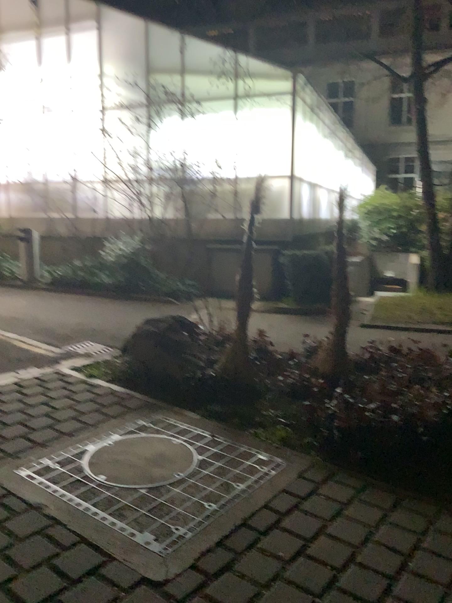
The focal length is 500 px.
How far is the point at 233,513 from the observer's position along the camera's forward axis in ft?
8.33

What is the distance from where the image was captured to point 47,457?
119 inches

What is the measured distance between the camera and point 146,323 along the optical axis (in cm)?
464

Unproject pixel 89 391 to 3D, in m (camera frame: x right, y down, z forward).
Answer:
(-1.11, 0.79, 4.12)

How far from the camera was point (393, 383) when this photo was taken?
10.9 feet

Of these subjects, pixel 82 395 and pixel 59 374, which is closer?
pixel 82 395

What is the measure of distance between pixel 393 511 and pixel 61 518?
1.68m

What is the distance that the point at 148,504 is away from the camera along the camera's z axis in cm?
257

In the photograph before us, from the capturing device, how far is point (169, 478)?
111 inches

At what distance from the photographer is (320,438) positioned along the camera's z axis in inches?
129

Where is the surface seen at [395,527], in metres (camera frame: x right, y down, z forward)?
(0.84, 1.15, 2.48)

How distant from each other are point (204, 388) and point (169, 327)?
2.25 ft

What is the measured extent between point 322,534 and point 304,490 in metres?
0.40

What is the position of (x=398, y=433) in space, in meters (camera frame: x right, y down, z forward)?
(1.15, 0.92, 3.35)

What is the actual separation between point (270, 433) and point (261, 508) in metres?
0.93

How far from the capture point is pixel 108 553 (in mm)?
2191

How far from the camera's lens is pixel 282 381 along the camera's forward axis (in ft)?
13.9

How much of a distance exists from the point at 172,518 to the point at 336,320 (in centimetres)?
242

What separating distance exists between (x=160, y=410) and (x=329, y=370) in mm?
1506
